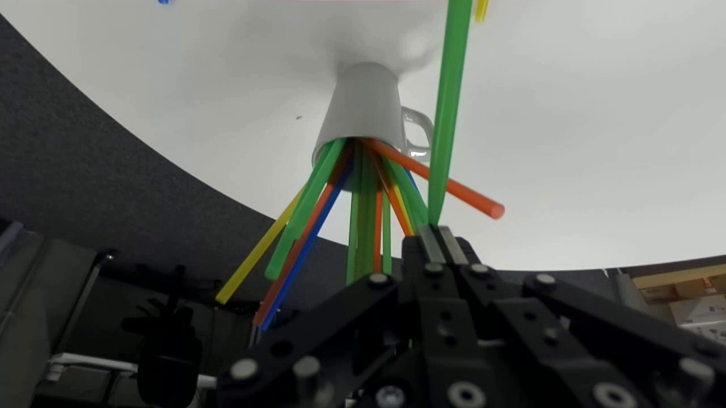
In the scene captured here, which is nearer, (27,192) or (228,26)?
(228,26)

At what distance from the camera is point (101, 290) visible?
318.6 centimetres

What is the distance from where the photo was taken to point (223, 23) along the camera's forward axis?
1.163 feet

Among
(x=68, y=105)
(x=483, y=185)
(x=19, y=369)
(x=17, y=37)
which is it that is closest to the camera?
(x=483, y=185)

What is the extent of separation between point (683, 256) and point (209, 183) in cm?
80.9

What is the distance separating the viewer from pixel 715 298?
1.493 metres

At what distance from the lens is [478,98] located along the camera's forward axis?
0.408 metres

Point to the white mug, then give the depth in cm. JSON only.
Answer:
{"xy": [366, 105], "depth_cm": 33.5}

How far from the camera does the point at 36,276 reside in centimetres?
252.2

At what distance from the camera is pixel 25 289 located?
8.065 ft

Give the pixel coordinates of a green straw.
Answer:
[451,101]

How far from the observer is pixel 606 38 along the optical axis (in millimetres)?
340

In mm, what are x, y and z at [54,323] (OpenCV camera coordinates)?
(-1952, 773, 2506)

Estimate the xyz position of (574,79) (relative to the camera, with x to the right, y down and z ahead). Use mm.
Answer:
(213, -122, 380)

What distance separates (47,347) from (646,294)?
11.068 feet

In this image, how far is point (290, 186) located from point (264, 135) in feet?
0.363

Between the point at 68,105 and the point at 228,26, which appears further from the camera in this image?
the point at 68,105

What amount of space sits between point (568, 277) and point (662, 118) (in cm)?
253.9

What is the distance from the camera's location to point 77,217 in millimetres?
2349
